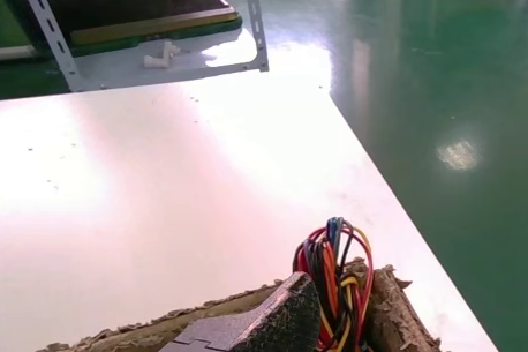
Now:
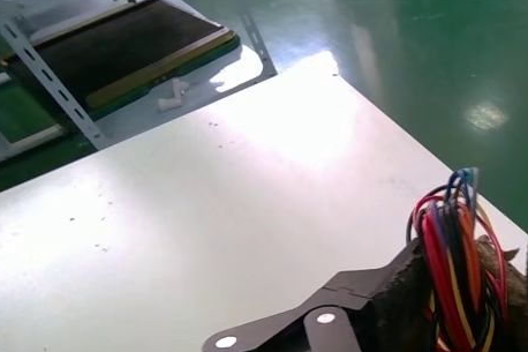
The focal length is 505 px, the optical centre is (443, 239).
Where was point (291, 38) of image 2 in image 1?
[292, 32]
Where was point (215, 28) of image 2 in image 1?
[221, 5]
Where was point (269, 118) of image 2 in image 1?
[249, 108]
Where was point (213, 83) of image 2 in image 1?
[204, 56]
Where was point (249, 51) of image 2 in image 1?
[248, 35]
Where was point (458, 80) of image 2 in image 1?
[439, 117]
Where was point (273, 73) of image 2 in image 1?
[265, 64]
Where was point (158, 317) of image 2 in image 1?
[91, 264]
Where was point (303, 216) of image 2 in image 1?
[255, 206]
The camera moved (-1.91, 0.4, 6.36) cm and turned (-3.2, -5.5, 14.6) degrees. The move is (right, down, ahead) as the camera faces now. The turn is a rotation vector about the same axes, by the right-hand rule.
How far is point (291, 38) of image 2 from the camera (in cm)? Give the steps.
Same point in image 1: (292, 32)
Lens distortion: small
With the camera's turn undone = (292, 32) rotated by (3.2, 5.5, -14.6) degrees = (290, 44)
Disparity in y = 44 - 38 = 6 px, too small to triangulate
Depth by eye ~ 242.0 cm
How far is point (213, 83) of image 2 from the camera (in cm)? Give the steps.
Same point in image 1: (204, 56)
Lens distortion: small
With the camera's turn undone = (204, 56) rotated by (3.2, 5.5, -14.6) degrees = (217, 92)
Disparity in y = 92 - 83 = 9 px, too small to triangulate
Depth by eye ~ 137.9 cm
